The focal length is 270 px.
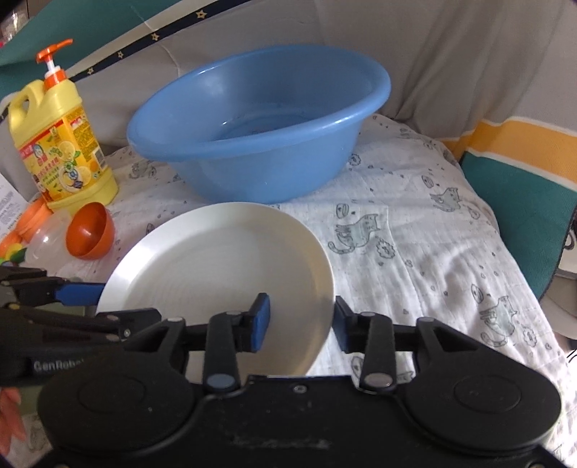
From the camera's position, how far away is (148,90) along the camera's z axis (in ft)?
1.11

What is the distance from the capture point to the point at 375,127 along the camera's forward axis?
324 mm

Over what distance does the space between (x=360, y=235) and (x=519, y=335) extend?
0.14m

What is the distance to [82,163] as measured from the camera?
0.26 meters

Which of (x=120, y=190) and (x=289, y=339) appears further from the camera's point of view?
(x=120, y=190)

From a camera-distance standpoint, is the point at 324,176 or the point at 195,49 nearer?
the point at 324,176

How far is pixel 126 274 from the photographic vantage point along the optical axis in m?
0.17

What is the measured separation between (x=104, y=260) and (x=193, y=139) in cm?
18.5

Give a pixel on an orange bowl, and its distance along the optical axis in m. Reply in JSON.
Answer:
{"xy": [90, 230], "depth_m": 0.236}

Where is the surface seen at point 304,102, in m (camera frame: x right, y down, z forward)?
(0.007, -0.188, 0.339)

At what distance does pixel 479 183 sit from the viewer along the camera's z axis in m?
0.27

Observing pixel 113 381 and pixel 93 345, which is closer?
pixel 113 381

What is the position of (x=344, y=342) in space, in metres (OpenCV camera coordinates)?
(0.018, 0.041, 0.100)

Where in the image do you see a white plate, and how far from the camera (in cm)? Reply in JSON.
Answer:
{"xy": [224, 266], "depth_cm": 18.2}

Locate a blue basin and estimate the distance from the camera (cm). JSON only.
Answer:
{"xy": [260, 122], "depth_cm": 35.0}

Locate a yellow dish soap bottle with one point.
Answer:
(61,144)

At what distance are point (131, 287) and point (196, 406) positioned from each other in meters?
0.16

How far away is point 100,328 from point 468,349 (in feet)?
0.54

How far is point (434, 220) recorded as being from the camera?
0.21 meters

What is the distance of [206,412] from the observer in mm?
45

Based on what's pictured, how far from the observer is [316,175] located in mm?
228
